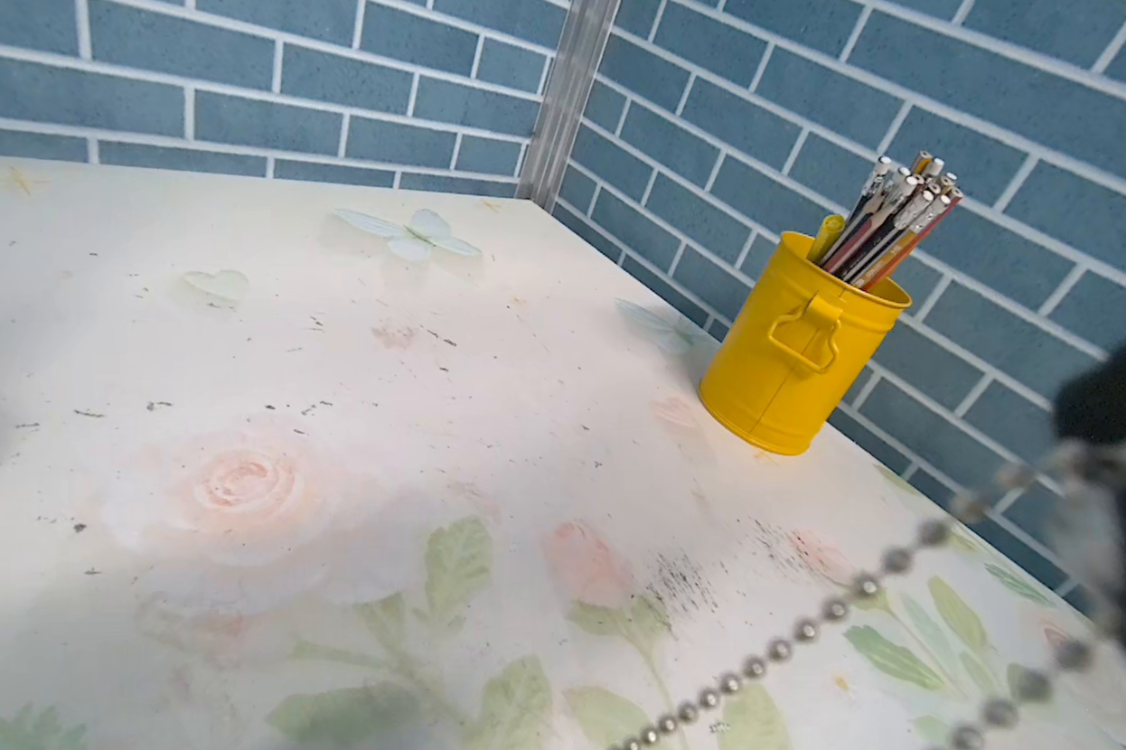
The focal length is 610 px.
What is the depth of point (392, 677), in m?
0.207
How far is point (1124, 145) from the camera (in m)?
0.370
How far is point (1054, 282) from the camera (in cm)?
40.5
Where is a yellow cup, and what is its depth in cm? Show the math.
Pixel: (810, 327)
Edges: (750, 441), (840, 281)
Size in the image = sqrt((840 - 750)^2 + (441 - 281)^2) = 184 px
Physical size: about 11.1 cm
Distance = focal length * physical size / size in the image = 610 * 11.1 / 184 = 36.8 cm
